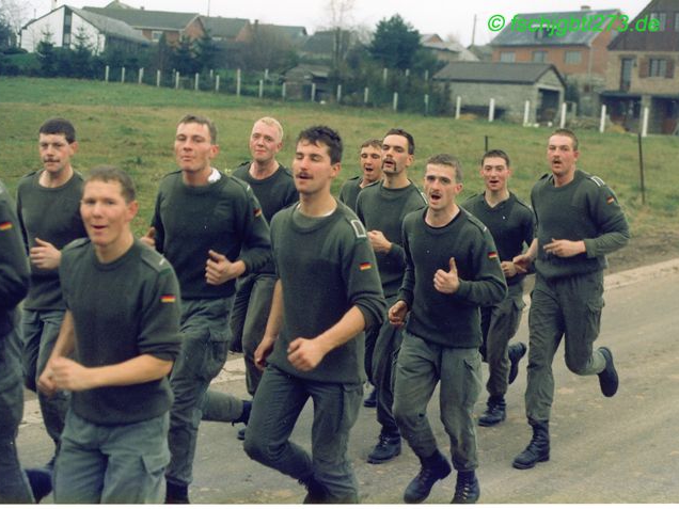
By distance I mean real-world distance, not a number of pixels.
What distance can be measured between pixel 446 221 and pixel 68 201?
7.65ft

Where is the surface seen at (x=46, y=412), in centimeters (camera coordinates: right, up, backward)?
(-172, -93, -648)

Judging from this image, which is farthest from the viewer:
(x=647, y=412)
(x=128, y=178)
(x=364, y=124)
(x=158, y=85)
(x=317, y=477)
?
(x=364, y=124)

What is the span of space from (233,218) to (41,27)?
2.41 meters

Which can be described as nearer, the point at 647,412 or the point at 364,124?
the point at 647,412

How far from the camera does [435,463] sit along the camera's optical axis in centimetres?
673

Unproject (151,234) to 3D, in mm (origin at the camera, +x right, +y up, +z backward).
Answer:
(-1148, 124, -6723)

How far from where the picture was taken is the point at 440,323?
6.80 metres

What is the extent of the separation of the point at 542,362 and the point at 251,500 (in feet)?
8.17

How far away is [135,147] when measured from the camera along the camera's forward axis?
18964mm

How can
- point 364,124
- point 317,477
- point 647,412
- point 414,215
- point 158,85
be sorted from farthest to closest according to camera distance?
point 364,124 > point 158,85 > point 647,412 > point 414,215 > point 317,477

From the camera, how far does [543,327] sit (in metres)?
8.04

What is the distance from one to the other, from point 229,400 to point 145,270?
8.31 feet

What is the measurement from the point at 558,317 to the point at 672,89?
34.7m

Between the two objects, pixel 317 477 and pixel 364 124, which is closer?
pixel 317 477

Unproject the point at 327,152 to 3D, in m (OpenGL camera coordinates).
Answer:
(-0.07, 0.54, -5.86)

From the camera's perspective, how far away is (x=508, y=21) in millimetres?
8679

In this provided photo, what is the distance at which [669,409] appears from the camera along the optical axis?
8951 mm

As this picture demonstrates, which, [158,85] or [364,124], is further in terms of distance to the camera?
[364,124]

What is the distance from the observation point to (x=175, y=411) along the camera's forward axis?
20.7 ft

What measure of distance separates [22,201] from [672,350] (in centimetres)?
682

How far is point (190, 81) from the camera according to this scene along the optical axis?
46.2 ft

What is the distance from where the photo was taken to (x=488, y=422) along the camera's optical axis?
8638mm
